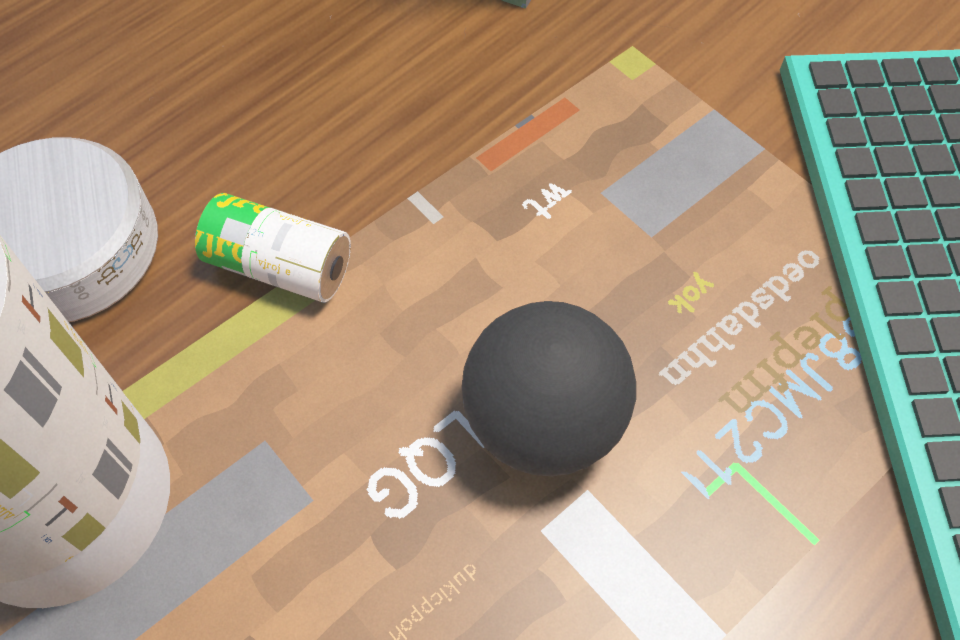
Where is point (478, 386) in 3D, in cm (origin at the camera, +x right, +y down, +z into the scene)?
(-0.1, 2.5, 34.9)

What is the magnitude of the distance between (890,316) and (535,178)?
0.577 feet

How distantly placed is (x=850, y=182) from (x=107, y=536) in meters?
0.358

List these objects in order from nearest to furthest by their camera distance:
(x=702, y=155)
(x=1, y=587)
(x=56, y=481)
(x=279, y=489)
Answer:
(x=56, y=481) < (x=1, y=587) < (x=279, y=489) < (x=702, y=155)

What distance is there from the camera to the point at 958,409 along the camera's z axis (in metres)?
0.389

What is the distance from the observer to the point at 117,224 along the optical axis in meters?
0.406

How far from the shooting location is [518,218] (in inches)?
17.77

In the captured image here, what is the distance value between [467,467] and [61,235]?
0.202 metres

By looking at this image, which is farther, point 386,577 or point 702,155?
point 702,155

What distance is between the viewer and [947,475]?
1.219 ft

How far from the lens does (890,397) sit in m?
0.392

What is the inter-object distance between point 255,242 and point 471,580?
0.170 meters

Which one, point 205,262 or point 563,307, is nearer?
point 563,307

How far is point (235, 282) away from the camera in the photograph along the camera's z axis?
1.421ft

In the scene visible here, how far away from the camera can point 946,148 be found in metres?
0.453

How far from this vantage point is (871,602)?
0.364 metres

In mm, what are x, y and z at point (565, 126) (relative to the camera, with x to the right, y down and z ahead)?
(44, -99, 480)
